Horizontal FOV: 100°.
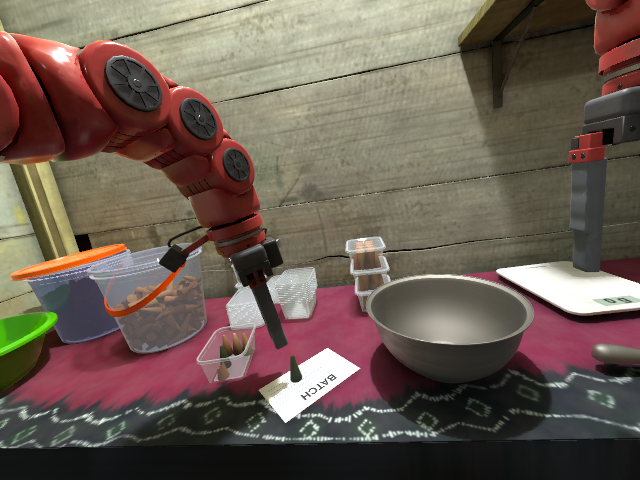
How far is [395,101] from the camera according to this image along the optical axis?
636 mm

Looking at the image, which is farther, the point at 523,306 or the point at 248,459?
the point at 523,306

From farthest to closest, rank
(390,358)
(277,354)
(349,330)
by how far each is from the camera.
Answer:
(349,330)
(277,354)
(390,358)

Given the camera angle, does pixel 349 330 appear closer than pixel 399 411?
No

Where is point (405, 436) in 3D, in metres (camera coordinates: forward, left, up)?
(0.284, -0.090, -0.207)

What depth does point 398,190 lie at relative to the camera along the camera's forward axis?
67.9 cm

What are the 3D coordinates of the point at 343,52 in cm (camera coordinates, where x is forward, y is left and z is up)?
(62.7, -5.5, 43.7)

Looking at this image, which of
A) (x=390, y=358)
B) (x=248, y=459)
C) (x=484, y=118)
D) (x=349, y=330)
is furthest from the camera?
(x=484, y=118)

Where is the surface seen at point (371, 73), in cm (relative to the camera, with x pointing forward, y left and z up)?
(62.9, -12.1, 39.0)

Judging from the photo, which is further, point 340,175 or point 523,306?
point 340,175

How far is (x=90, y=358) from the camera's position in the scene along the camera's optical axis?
1.770ft

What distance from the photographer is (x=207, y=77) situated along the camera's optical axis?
2.206ft

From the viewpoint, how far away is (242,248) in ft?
1.05

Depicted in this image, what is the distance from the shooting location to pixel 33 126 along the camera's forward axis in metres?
0.17

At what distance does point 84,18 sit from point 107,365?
83.1 centimetres

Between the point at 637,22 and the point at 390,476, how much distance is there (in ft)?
1.49

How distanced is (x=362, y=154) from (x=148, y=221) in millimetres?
629

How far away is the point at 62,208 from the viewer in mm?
786

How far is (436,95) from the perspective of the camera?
2.048ft

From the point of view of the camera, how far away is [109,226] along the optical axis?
792 mm

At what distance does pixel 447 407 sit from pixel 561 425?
0.342 ft

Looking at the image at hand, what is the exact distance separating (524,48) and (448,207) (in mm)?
369

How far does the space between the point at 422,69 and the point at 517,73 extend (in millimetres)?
206
